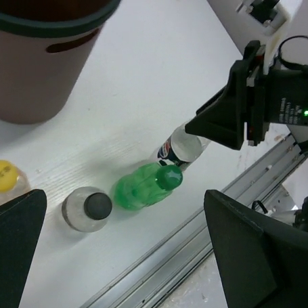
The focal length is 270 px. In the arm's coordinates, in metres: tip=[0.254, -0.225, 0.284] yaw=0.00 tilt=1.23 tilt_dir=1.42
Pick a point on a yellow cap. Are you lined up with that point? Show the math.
Yellow cap: at (1, 183)
Going straight down, the gripper lands at: (58, 231)
Offset right in the image ≈ -0.076 m
Offset up in the image ≈ 0.035 m
Image right, in the arm's axes = (cos(yaw), sin(yaw)) = (cos(0.00), sin(0.00)) = (1.000, 0.000)
Image up, in the arm's axes = (-sin(yaw), cos(yaw)) = (0.000, 1.000)
Move = offset right × image right + offset up × image up = -0.076 × (1.000, 0.000) + 0.035 × (0.000, 1.000) = (-0.076, 0.035) m
Goal = tip + move = (0.254, -0.225) + (-0.076, 0.035) = (0.178, -0.190) m
Distance to move = √((-0.076)² + 0.035²) = 0.084 m
Lined up (within 0.02 m)? 0.084 ≥ 0.02, so no
